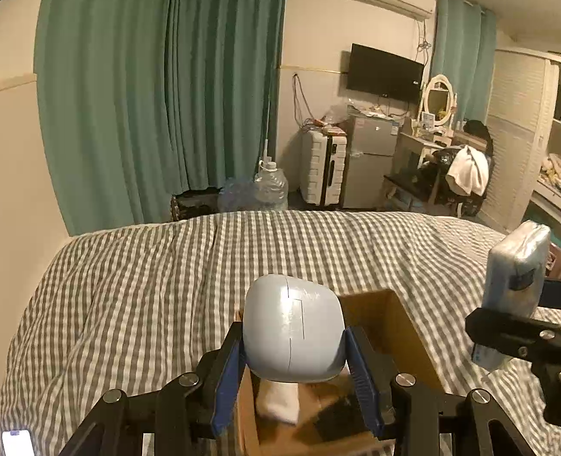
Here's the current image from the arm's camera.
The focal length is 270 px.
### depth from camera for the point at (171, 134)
around 6.5 ft

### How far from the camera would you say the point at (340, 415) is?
around 0.9 ft

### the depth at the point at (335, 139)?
around 6.1 ft

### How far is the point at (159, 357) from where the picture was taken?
around 1.1 ft

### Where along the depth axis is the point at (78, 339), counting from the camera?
around 1.1 ft

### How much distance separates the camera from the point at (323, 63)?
around 6.4 ft

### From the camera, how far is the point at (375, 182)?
around 6.9 ft

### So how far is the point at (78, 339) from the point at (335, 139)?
around 6.2 ft

